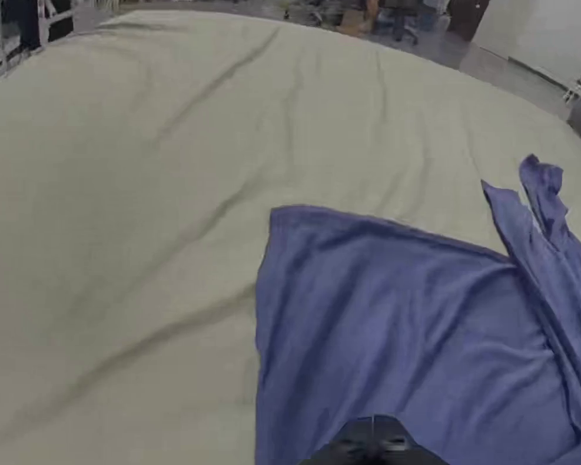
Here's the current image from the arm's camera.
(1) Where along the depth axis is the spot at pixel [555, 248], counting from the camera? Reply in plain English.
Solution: The spot at pixel [555, 248] lies at roughly 412 mm from the camera.
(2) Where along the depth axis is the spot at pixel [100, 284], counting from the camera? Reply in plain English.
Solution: The spot at pixel [100, 284] lies at roughly 301 mm from the camera.
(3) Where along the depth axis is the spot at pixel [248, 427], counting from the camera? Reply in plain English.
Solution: The spot at pixel [248, 427] lies at roughly 225 mm from the camera.
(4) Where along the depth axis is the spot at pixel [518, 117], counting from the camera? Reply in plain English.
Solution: The spot at pixel [518, 117] lies at roughly 884 mm from the camera.
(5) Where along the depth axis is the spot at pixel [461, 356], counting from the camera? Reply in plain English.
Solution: The spot at pixel [461, 356] lies at roughly 277 mm from the camera.
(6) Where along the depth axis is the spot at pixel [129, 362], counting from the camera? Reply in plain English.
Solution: The spot at pixel [129, 362] lies at roughly 252 mm from the camera.
